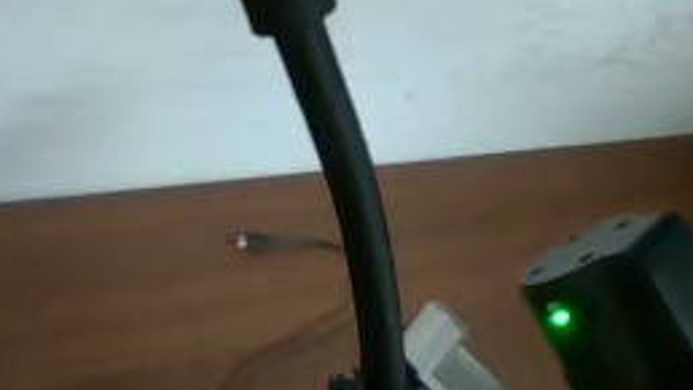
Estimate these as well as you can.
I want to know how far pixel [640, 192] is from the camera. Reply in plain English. 89.3 cm, roughly.
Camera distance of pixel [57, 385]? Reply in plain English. Close to 62.0 cm.
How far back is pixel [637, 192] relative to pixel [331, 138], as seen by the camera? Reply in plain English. 80.2 cm farther.
